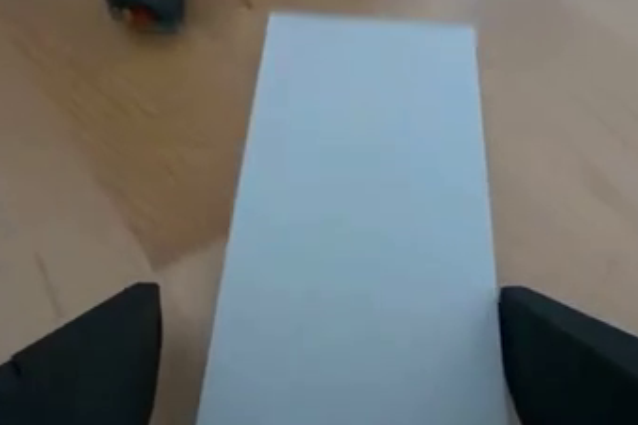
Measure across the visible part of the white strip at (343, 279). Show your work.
True span ≈ 4.9 cm
Edge pixels: (223, 279), (494, 279)
Span in the image = 494 - 223 = 271 px
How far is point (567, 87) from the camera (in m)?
0.152
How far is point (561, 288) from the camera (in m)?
0.124
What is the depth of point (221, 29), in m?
0.167
